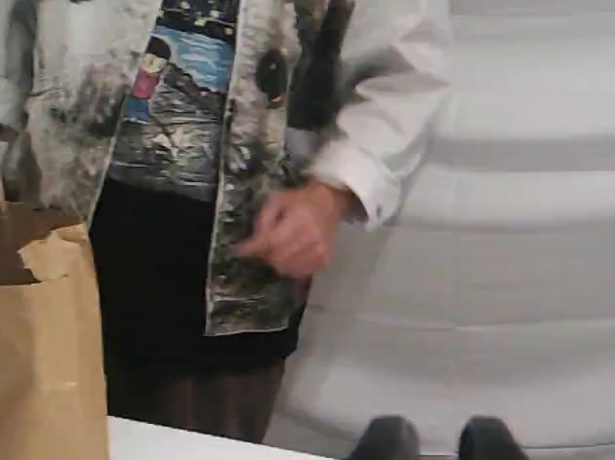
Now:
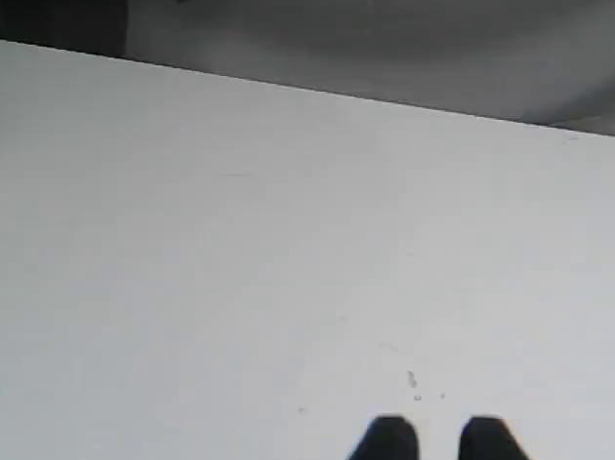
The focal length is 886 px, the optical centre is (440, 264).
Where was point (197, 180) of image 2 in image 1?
out of view
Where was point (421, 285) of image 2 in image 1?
out of view
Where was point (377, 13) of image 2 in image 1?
[457, 352]
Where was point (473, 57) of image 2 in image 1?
[542, 388]
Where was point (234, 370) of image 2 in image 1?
out of view
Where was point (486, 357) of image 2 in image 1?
out of view
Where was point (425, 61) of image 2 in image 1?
[499, 391]
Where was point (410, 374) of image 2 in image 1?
out of view
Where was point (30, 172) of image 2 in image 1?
out of view
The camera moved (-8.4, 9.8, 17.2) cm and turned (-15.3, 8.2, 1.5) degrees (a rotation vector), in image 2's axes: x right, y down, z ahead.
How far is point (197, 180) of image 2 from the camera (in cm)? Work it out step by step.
In image 1: out of view, so can't triangulate
Depth ≈ 51.9 cm
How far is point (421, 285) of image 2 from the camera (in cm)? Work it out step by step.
In image 1: out of view, so can't triangulate
Depth ≈ 46.6 cm
